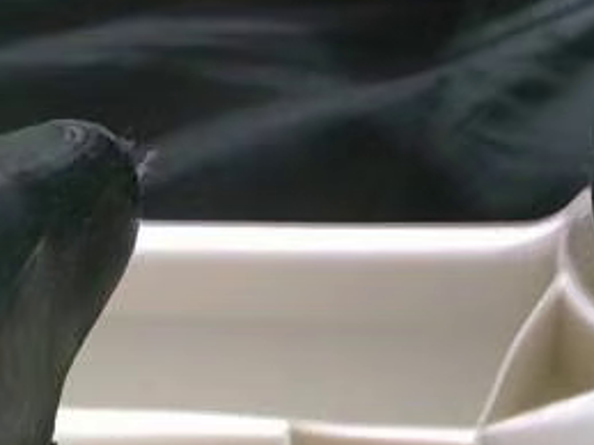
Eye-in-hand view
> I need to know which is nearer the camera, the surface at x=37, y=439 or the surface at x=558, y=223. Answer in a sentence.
The surface at x=37, y=439 and the surface at x=558, y=223 differ in depth, and the closer of them is the surface at x=37, y=439.
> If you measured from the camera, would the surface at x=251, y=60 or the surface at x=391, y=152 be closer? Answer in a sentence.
Of the two, the surface at x=251, y=60 and the surface at x=391, y=152, the one nearest the camera is the surface at x=391, y=152.
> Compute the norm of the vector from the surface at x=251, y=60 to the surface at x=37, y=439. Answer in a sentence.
A straight line from the surface at x=251, y=60 to the surface at x=37, y=439 would be 28.4 cm long.
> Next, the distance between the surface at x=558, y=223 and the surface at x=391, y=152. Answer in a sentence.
The surface at x=391, y=152 lies at a distance from the surface at x=558, y=223 of about 8.3 cm.
